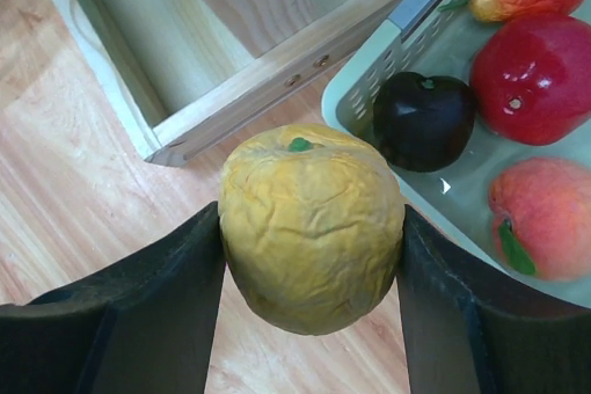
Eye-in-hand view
From the camera's view, which of the two is not the rightmost: the small yellow fruit @ (313,205) or the eggplant @ (423,114)?
Answer:
the small yellow fruit
If a card slides sideways across the lens and the small yellow fruit @ (313,205) is still visible after the eggplant @ (423,114) is hidden, which side did the card come from, left or right?
Answer:
right
Relative to the small yellow fruit @ (313,205), does the eggplant @ (423,114) belong to the background or the foreground of the shot?
Answer:
the background
If a sensor reports each object's distance from the lens in meters, which reading would be higher, the eggplant @ (423,114) or the small yellow fruit @ (313,205)?
Answer:
the eggplant
